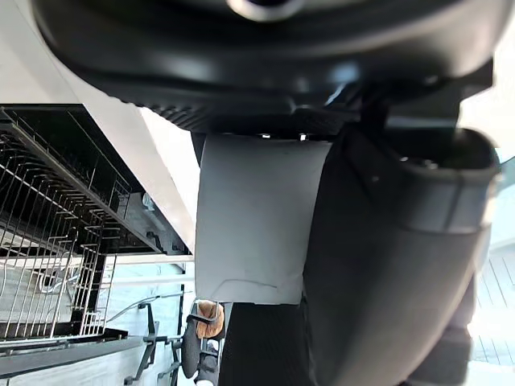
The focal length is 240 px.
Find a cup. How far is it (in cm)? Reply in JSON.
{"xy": [250, 217], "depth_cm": 7.4}
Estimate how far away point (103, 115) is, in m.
0.186
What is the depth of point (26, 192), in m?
0.462
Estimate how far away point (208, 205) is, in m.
0.074
